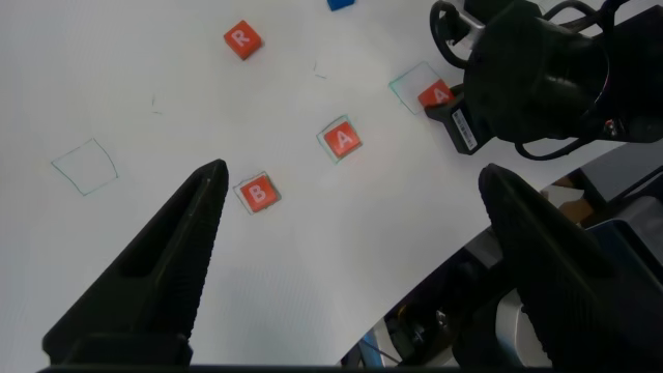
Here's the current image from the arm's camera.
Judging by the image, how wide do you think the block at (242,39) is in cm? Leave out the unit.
3.1
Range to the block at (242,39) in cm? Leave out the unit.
36.7
